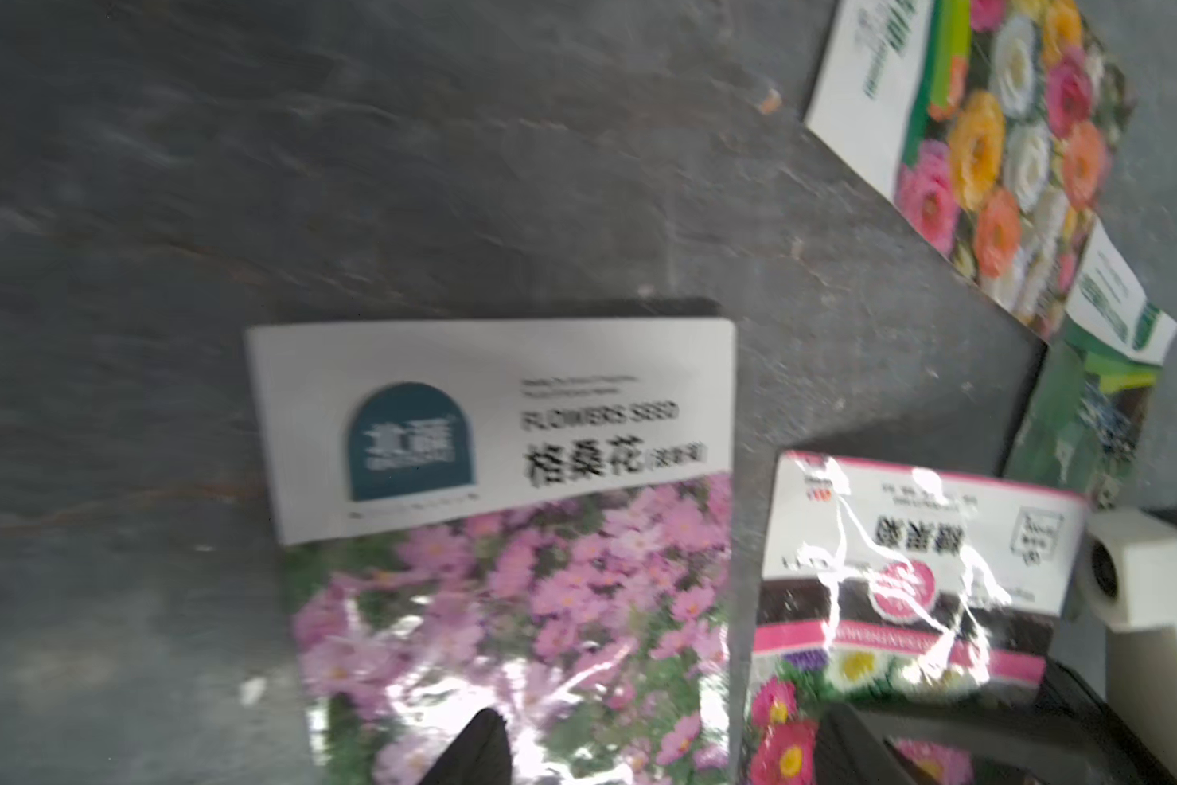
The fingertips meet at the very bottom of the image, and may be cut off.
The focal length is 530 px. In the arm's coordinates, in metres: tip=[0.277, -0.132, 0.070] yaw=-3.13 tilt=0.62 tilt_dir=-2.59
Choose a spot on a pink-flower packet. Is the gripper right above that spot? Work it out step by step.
Pink-flower packet: pixel (500, 556)
Spot straight below the gripper: (550, 615)
Gap right in the picture ≈ -0.012 m
Gap up in the picture ≈ 0.017 m
Picture right, in the arm's axes = (cos(yaw), sin(yaw)) = (cos(-3.13), sin(-3.13)) = (-1.000, -0.012)
Picture up, in the arm's axes = (-sin(yaw), cos(yaw)) = (0.012, -1.000)
Move = gap right * picture right + gap up * picture up = -0.012 * (-1.000, -0.012) + 0.017 * (0.012, -1.000) = (0.012, -0.017) m
New position = tip + move = (0.277, -0.132) + (0.012, -0.017) = (0.289, -0.149) m
Distance to move = sqrt(0.012^2 + (-0.017)^2) = 0.021 m
Lined up (within 0.02 m)? 0.021 >= 0.02, so no
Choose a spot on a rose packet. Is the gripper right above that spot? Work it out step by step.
Rose packet: pixel (987, 126)
Spot straight below the gripper: (550, 615)
Gap right in the picture ≈ 0.181 m
Gap up in the picture ≈ 0.144 m
Picture right, in the arm's axes = (cos(yaw), sin(yaw)) = (cos(-3.13), sin(-3.13)) = (-1.000, -0.012)
Picture up, in the arm's axes = (-sin(yaw), cos(yaw)) = (0.012, -1.000)
Move = gap right * picture right + gap up * picture up = 0.181 * (-1.000, -0.012) + 0.144 * (0.012, -1.000) = (-0.179, -0.146) m
New position = tip + move = (0.277, -0.132) + (-0.179, -0.146) = (0.098, -0.278) m
Distance to move = sqrt((-0.179)^2 + (-0.146)^2) = 0.231 m
Lined up (within 0.02 m)? 0.231 >= 0.02, so no
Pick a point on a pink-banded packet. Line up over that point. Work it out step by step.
Pink-banded packet: pixel (881, 622)
Spot straight below the gripper: (550, 615)
Gap right in the picture ≈ 0.118 m
Gap up in the picture ≈ -0.027 m
Picture right, in the arm's axes = (cos(yaw), sin(yaw)) = (cos(-3.13), sin(-3.13)) = (-1.000, -0.012)
Picture up, in the arm's axes = (-sin(yaw), cos(yaw)) = (0.012, -1.000)
Move = gap right * picture right + gap up * picture up = 0.118 * (-1.000, -0.012) + (-0.027) * (0.012, -1.000) = (-0.118, 0.026) m
New position = tip + move = (0.277, -0.132) + (-0.118, 0.026) = (0.159, -0.106) m
Distance to move = sqrt((-0.118)^2 + 0.026^2) = 0.121 m
Lined up already (within 0.02 m)? 0.121 >= 0.02, so no
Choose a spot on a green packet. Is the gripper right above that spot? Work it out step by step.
Green packet: pixel (1087, 408)
Spot straight below the gripper: (550, 615)
Gap right in the picture ≈ 0.298 m
Gap up in the picture ≈ 0.034 m
Picture right, in the arm's axes = (cos(yaw), sin(yaw)) = (cos(-3.13), sin(-3.13)) = (-1.000, -0.012)
Picture up, in the arm's axes = (-sin(yaw), cos(yaw)) = (0.012, -1.000)
Move = gap right * picture right + gap up * picture up = 0.298 * (-1.000, -0.012) + 0.034 * (0.012, -1.000) = (-0.298, -0.038) m
New position = tip + move = (0.277, -0.132) + (-0.298, -0.038) = (-0.021, -0.170) m
Distance to move = sqrt((-0.298)^2 + (-0.038)^2) = 0.300 m
Lined up (within 0.02 m)? 0.300 >= 0.02, so no
